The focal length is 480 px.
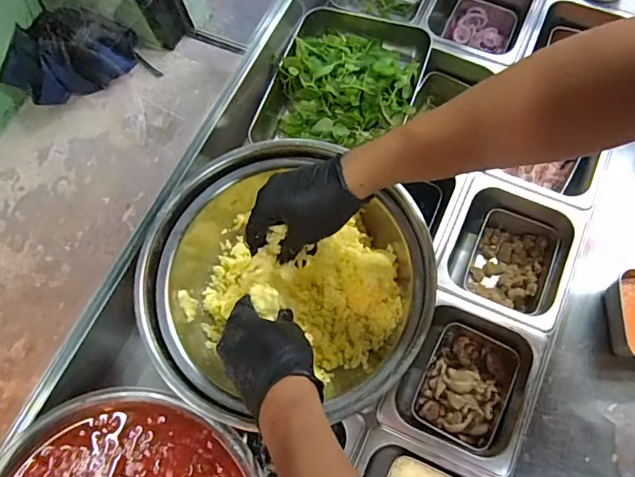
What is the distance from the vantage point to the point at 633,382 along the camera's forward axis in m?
0.538

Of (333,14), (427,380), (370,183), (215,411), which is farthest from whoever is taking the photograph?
(333,14)

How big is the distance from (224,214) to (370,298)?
0.240 meters

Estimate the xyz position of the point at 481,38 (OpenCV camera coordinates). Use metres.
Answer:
(0.280, -0.339, 0.793)

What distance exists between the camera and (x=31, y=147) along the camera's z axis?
5.379 feet

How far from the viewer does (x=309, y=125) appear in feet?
2.235

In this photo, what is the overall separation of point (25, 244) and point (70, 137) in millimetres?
377

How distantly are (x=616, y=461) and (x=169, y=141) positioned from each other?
1508 millimetres

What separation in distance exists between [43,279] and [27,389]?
12.47 inches

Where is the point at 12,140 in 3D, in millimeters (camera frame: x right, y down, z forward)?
(-1002, -324, 1651)

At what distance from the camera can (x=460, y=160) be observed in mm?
401

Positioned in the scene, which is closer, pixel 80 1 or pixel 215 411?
pixel 215 411

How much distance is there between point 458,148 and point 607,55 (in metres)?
0.123

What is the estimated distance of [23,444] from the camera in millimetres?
477

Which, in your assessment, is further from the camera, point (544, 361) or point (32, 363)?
point (32, 363)

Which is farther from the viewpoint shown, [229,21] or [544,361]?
[229,21]

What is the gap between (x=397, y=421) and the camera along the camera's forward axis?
0.554m

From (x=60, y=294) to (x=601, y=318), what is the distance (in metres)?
1.436

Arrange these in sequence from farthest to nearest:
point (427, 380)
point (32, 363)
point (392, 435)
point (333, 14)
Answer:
point (32, 363) > point (333, 14) > point (427, 380) > point (392, 435)

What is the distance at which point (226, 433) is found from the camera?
46.2 cm

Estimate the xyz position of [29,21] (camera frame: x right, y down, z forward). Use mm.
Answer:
(-889, -672, 1544)

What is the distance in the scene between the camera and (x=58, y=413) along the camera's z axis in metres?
0.487

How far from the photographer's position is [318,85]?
67.7 centimetres
